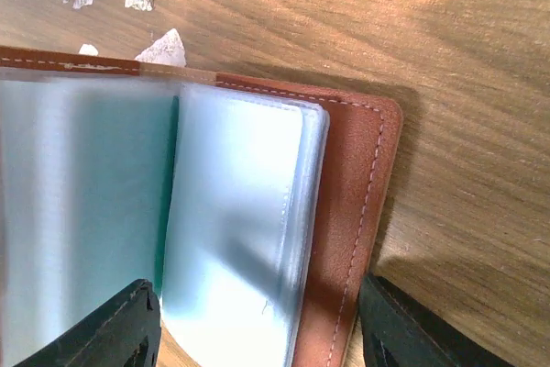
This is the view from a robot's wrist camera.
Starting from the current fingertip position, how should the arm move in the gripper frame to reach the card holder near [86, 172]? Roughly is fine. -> You'd move 4 centimeters left, 3 centimeters up and 1 centimeter forward.
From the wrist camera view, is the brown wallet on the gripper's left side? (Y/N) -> N
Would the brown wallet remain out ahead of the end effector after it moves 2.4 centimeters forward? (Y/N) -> N
